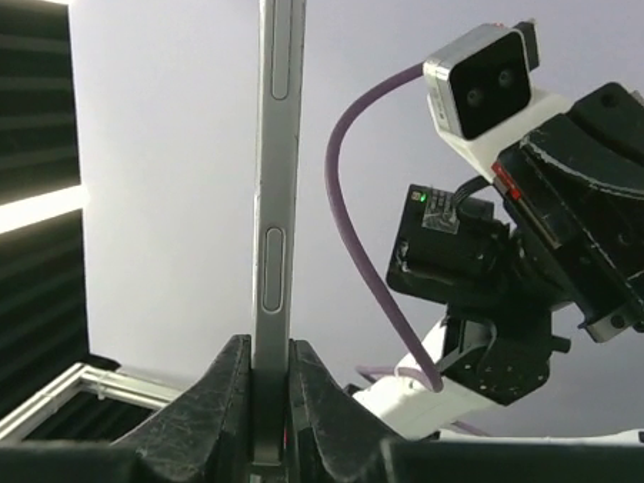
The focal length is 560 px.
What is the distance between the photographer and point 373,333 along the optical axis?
822mm

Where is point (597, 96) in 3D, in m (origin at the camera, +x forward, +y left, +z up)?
(0.260, -0.121, 0.064)

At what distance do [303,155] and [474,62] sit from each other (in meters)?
0.51

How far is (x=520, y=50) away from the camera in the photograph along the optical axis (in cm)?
27.7

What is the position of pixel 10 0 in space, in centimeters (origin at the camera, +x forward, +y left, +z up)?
(227.7, 128.7, 99.7)

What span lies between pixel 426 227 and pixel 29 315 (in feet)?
9.53

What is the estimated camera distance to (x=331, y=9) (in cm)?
71.2

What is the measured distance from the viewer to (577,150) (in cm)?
24.7

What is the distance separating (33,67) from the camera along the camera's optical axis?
2.49m

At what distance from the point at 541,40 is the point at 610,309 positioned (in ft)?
1.65

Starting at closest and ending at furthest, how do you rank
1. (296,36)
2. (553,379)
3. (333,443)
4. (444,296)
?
(333,443) < (296,36) < (444,296) < (553,379)

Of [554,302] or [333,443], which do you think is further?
[554,302]

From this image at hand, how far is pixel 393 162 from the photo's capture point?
0.74 meters

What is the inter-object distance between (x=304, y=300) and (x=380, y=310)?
11.2 cm

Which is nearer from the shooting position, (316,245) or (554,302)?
(554,302)

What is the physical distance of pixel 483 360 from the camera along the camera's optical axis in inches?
14.81

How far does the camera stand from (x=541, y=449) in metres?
0.03

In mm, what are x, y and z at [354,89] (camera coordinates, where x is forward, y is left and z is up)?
(731, -41, 192)

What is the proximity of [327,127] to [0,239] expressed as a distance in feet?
7.61

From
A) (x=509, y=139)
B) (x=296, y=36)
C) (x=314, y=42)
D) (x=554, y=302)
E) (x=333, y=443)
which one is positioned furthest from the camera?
(x=314, y=42)

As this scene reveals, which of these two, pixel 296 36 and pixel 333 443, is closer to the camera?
pixel 333 443

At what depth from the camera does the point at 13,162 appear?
2493 millimetres

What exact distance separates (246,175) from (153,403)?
0.43 meters
